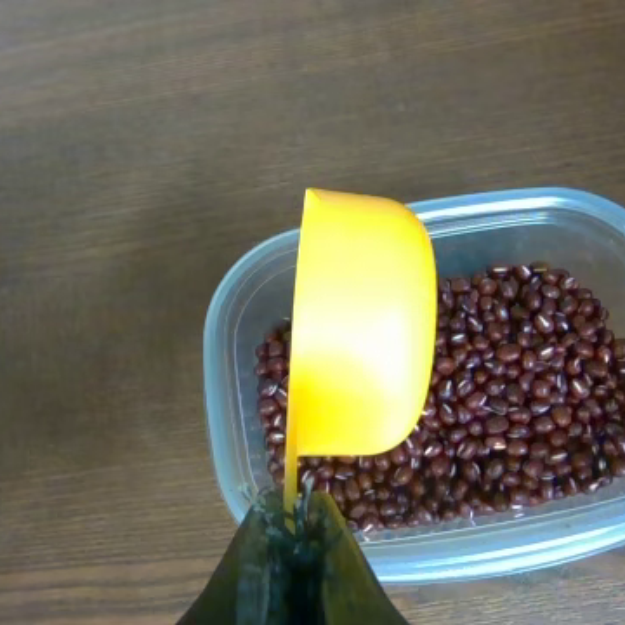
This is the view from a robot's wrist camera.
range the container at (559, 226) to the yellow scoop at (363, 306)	0.127 metres
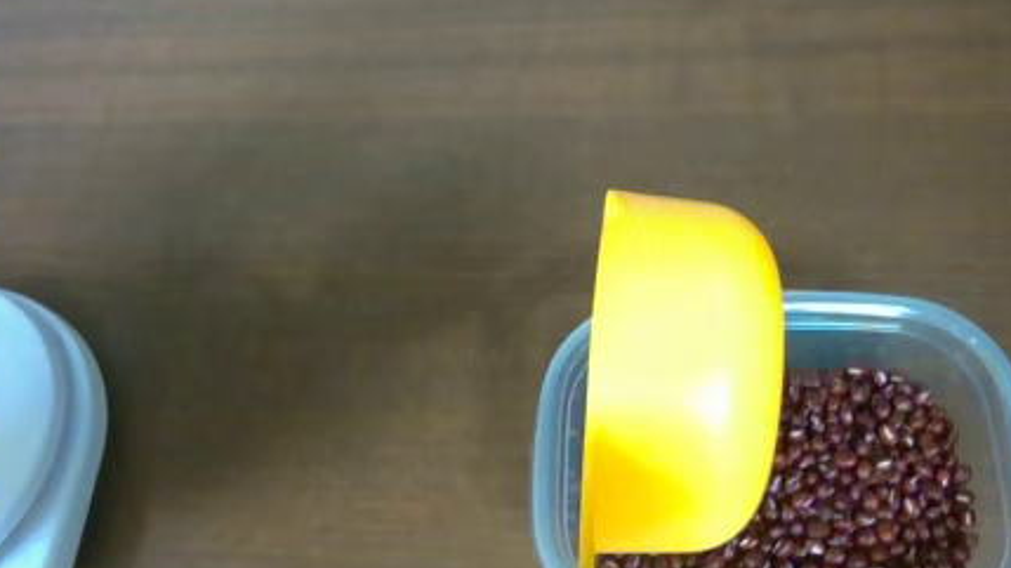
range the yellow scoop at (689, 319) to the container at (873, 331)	0.179 metres
